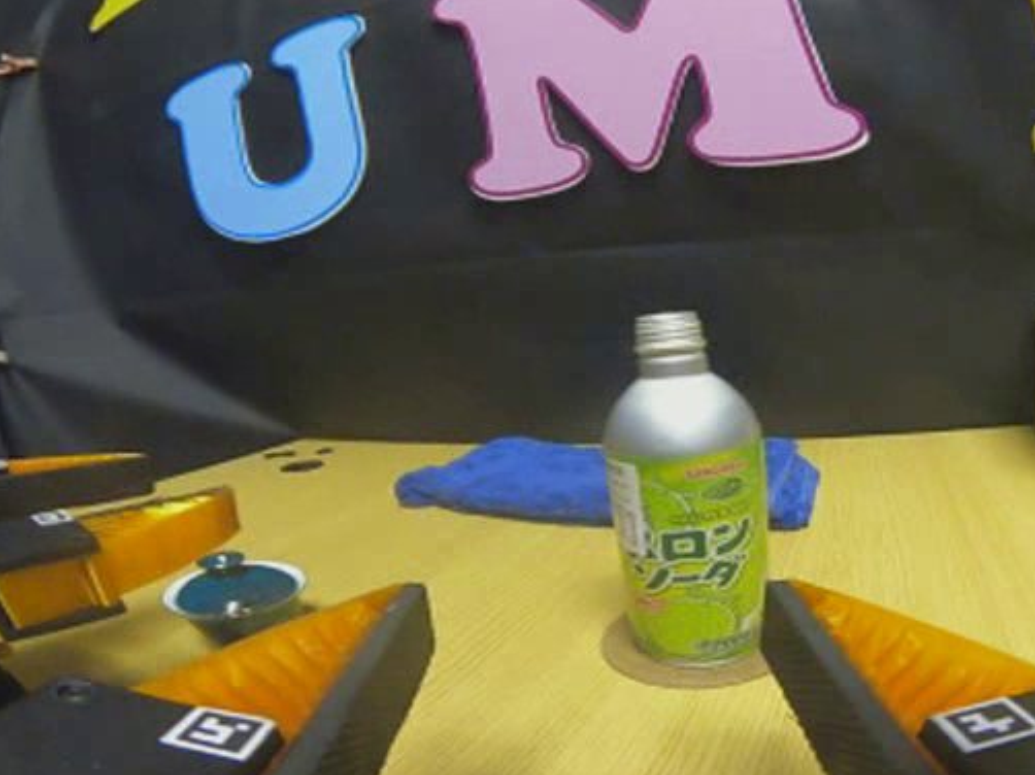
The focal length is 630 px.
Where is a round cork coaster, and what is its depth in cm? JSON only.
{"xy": [691, 677], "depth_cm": 25.7}
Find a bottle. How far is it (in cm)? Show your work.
Pixel: (681, 429)
Edges: (611, 496), (767, 481)
Size in the image = √((767 - 611)² + (496 - 481)²) = 157 px
Actual size ≈ 6.7 cm
Distance = focal length · actual size / size in the image = 630 · 6.7 / 157 = 26.9 cm
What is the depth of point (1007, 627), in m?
0.23
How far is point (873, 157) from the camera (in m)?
0.47
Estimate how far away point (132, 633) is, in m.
0.29
